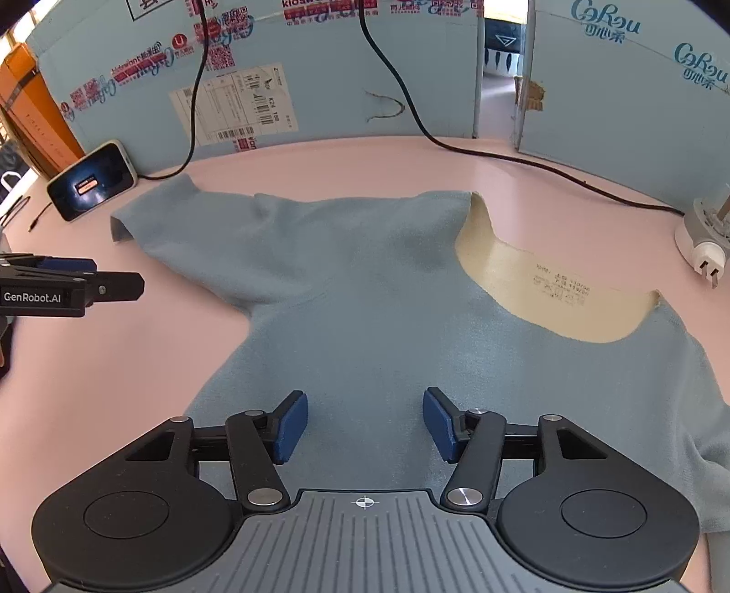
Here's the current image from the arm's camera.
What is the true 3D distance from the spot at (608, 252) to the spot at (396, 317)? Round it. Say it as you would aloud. Sixteen centimetres
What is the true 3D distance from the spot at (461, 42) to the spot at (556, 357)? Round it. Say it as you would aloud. Twenty-four centimetres
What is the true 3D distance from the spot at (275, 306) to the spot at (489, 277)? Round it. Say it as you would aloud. Thirteen centimetres
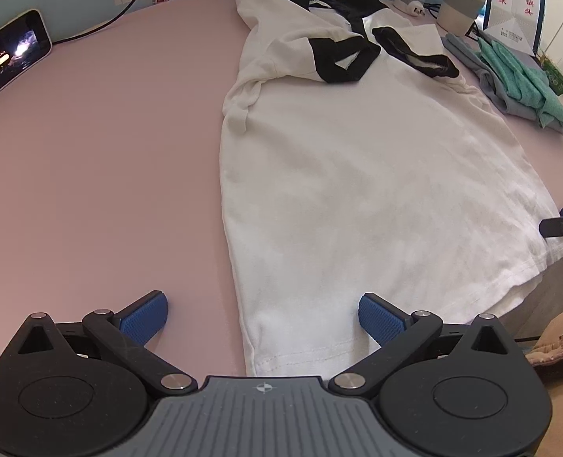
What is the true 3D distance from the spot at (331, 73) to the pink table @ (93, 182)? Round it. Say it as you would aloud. Twenty-one centimetres
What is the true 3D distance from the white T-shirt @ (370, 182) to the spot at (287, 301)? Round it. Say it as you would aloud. Ten centimetres
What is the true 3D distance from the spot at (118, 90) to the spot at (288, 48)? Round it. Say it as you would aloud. Fifteen centimetres
